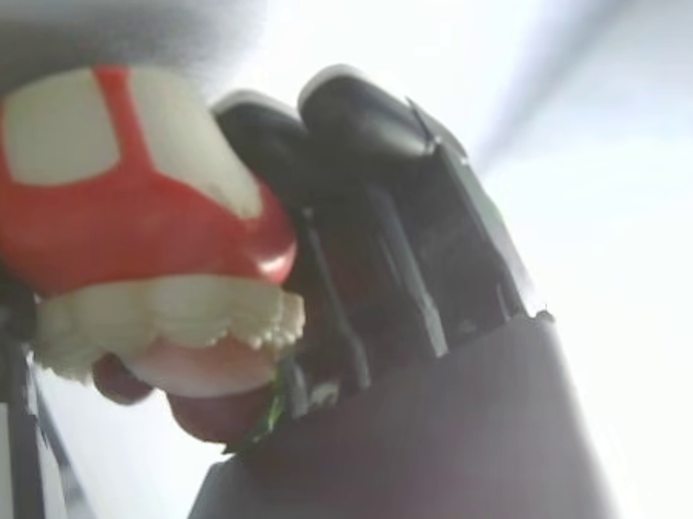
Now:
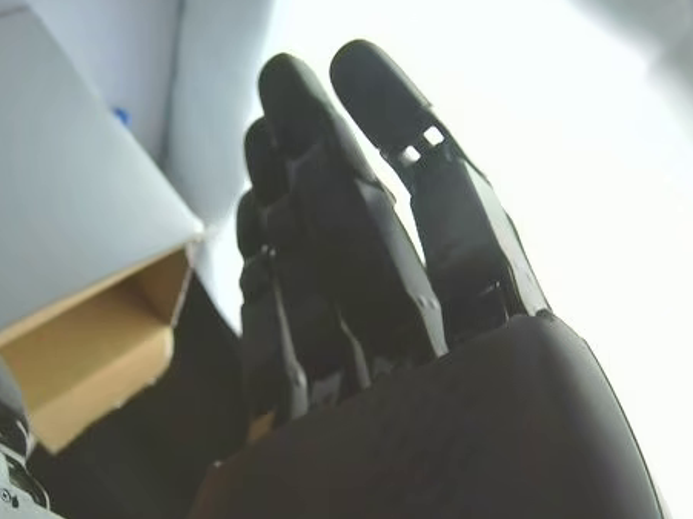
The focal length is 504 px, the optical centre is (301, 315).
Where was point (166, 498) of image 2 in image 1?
out of view
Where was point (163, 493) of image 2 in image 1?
out of view
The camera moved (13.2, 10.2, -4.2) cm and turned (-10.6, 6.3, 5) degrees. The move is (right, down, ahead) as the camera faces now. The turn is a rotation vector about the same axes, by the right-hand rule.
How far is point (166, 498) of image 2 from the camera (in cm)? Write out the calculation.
Match in image 1: out of view, so can't triangulate
Estimated depth ≈ 87.4 cm
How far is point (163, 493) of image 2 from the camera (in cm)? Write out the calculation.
Match in image 1: out of view, so can't triangulate
Estimated depth ≈ 87.5 cm
